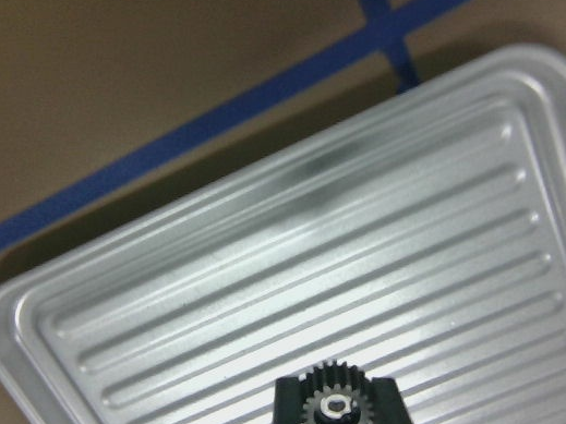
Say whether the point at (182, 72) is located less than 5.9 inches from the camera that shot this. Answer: No
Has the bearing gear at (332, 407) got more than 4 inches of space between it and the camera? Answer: Yes
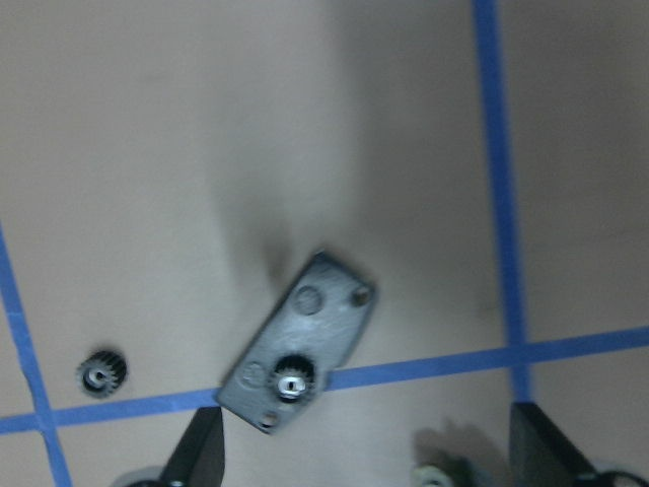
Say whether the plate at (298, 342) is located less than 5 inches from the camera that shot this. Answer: No
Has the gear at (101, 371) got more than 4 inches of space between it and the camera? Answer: Yes
